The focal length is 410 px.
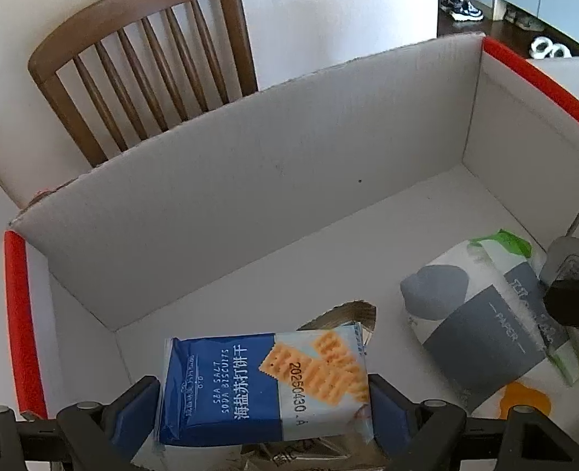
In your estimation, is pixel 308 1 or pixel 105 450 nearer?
pixel 105 450

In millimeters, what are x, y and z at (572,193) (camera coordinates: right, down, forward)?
(159, -29, 191)

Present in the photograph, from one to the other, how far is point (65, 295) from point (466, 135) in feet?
0.874

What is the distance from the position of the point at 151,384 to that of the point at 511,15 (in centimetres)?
273.5

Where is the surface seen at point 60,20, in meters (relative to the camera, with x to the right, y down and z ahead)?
(-0.454, -0.461, 0.664)

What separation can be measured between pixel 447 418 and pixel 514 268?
117mm

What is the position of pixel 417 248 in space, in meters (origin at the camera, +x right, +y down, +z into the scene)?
(0.079, 0.007, 0.246)

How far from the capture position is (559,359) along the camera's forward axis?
0.471ft

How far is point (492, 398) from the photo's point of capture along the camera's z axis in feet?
0.532

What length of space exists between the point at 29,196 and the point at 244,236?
93.3 centimetres

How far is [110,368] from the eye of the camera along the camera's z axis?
7.53 inches

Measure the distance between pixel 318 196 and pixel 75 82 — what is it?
27.42 inches

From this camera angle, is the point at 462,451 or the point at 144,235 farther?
the point at 144,235

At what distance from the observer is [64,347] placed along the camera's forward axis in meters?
0.150

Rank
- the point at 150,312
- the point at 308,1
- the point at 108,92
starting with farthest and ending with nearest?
1. the point at 308,1
2. the point at 108,92
3. the point at 150,312

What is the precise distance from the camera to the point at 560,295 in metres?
0.127

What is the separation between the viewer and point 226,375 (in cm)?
13.4

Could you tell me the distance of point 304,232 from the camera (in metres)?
0.254

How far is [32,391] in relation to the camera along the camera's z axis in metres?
0.107

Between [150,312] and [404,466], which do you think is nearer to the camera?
[404,466]

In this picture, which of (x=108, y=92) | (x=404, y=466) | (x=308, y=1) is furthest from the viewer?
(x=308, y=1)

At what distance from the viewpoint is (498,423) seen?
8.3cm

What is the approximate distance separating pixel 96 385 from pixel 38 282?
5.3cm
